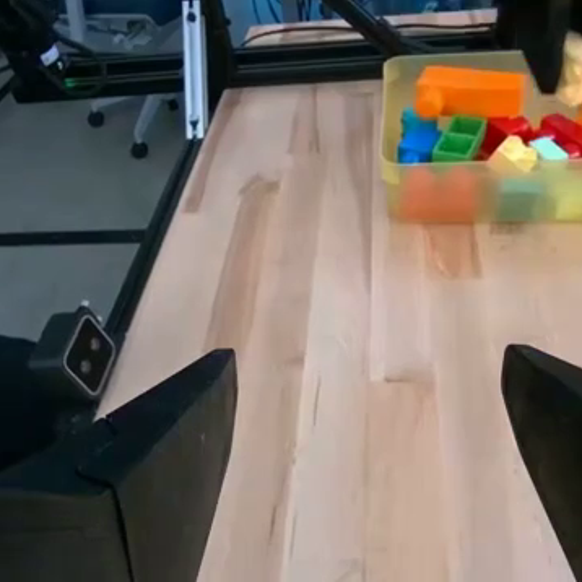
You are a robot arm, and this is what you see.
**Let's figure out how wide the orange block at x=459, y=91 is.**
1.7 inches.

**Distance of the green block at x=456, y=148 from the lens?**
18.6 inches.

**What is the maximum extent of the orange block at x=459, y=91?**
3.7 inches.

